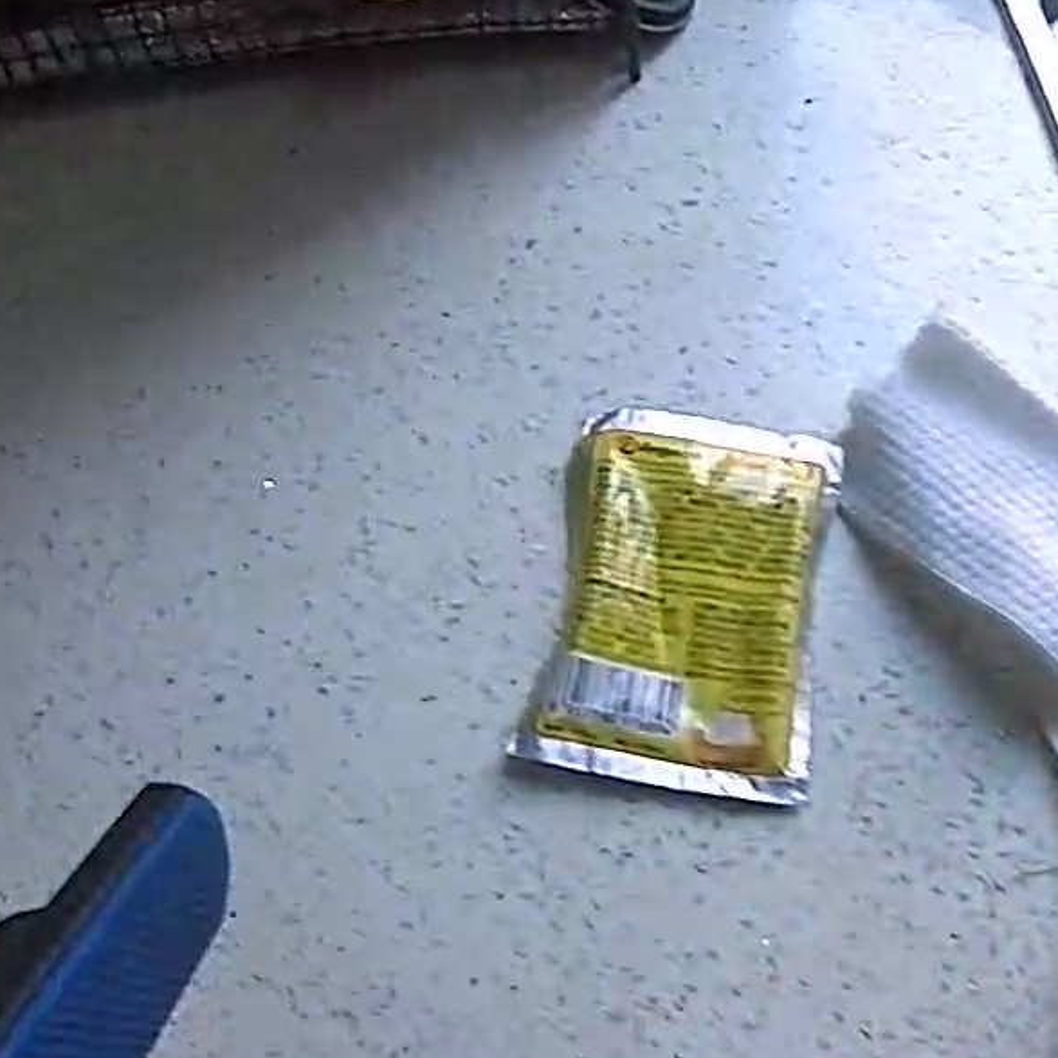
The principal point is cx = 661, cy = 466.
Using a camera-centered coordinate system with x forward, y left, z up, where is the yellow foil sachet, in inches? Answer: [10.3, 0.0, -1.6]
